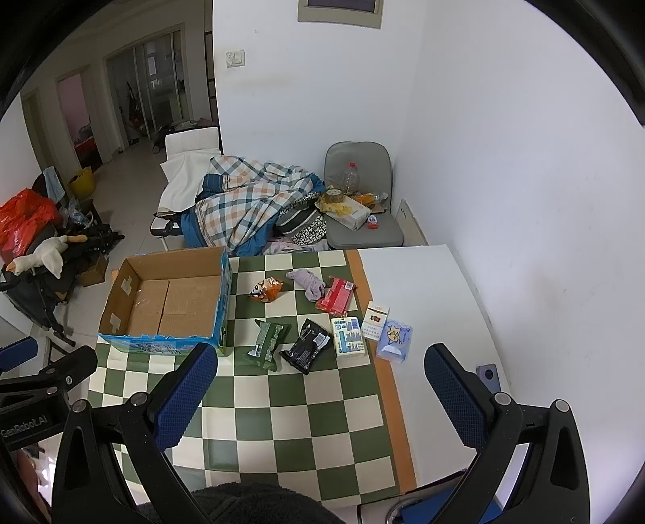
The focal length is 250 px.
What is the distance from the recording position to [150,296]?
0.599 metres

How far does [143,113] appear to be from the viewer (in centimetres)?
278.4

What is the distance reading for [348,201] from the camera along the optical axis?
1.246m

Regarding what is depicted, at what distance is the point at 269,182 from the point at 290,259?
673 mm

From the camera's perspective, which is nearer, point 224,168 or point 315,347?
point 315,347

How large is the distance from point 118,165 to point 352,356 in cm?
436.0

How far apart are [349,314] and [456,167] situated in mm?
662

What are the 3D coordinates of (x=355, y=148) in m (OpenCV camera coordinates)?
(0.190, -0.667, 1.194)

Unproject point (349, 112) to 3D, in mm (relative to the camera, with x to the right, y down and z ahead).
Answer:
(150, -816, 1061)

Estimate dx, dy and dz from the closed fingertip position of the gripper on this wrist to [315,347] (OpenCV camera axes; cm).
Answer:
(-1.0, 12.7, 40.8)

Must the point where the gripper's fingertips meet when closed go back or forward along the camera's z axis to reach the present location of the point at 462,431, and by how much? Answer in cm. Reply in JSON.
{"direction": "back", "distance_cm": 6.1}

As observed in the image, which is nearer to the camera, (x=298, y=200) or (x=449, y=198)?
(x=449, y=198)

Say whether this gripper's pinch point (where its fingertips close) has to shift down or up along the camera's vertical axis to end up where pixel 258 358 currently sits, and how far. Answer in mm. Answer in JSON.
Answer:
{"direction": "down", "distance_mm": 145}

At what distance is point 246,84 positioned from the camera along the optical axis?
89.5 cm

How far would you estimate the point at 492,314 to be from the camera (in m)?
0.622

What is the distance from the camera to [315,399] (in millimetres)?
484

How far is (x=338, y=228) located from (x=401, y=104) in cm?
75.3

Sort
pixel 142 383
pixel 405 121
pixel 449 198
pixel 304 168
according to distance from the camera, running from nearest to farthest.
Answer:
pixel 142 383, pixel 449 198, pixel 405 121, pixel 304 168

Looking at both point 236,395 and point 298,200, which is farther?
point 298,200

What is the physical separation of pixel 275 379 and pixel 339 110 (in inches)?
47.27

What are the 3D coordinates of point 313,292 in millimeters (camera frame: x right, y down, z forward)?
(-16, 45, 611)

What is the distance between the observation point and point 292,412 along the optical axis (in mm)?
463

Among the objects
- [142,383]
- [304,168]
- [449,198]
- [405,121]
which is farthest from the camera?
[304,168]

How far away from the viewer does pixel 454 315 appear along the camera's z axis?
0.629 meters

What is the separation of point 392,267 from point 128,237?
218.8 cm

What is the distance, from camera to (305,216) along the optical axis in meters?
1.221

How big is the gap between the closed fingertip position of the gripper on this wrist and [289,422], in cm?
42.5
